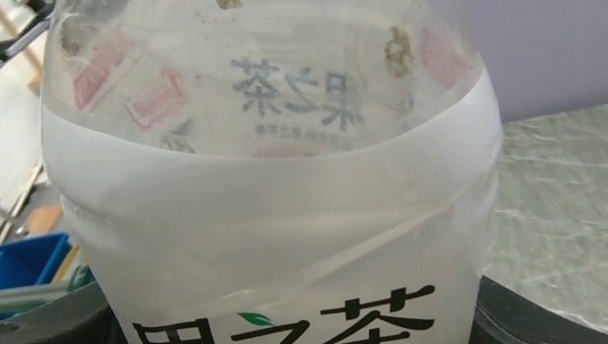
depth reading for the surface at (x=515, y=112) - 30.4 inches.
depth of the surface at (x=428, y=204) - 2.5 inches.
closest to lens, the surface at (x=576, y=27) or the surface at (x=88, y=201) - The surface at (x=88, y=201).
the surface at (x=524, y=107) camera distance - 30.0 inches.
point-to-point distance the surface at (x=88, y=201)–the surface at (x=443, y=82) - 2.0 inches.
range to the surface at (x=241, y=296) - 2.6 inches.
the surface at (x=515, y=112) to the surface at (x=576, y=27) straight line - 6.0 inches.
